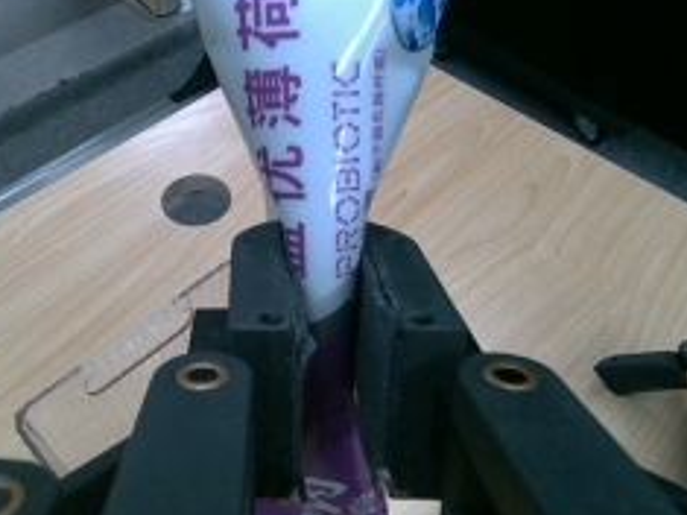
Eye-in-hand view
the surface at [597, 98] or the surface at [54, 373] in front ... the surface at [54, 373]
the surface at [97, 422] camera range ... 255 millimeters
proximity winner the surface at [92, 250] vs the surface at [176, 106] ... the surface at [92, 250]
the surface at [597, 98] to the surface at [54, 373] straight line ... 1221 millimeters
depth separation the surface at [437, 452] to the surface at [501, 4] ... 1208 millimeters
